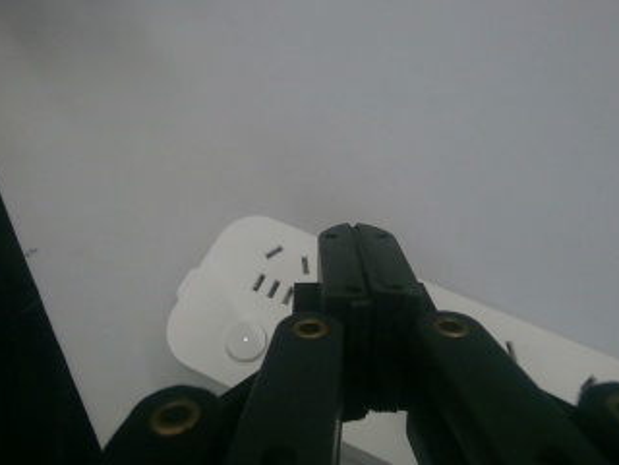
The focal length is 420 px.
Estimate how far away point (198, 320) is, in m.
0.16
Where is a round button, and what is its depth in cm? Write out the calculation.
Location: (246, 341)
Edge pixels: (232, 356), (260, 327)
Size in the image = √((260 − 232)² + (356 − 327)²) = 40 px
Real size ≈ 1.4 cm
Depth = focal length × real size / size in the image = 420 × 1.4 / 40 = 14.7 cm
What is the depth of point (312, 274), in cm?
16.7
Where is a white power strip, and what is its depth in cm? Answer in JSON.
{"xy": [235, 295], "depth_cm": 16.2}
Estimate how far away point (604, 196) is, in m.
0.23
